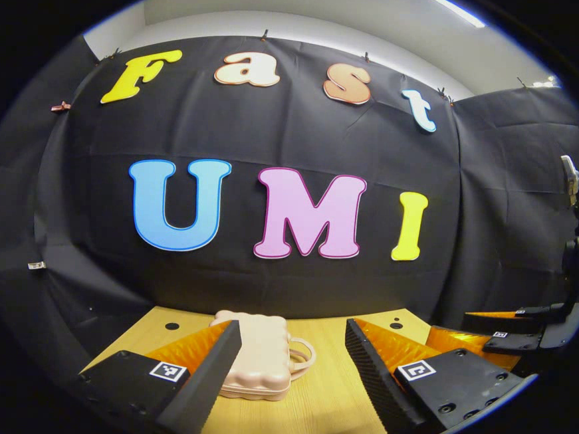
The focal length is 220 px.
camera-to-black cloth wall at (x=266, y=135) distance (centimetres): 62.9
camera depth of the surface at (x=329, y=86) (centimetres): 66.5
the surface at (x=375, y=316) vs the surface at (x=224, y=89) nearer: surface at (x=224, y=89)
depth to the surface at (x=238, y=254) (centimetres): 63.3
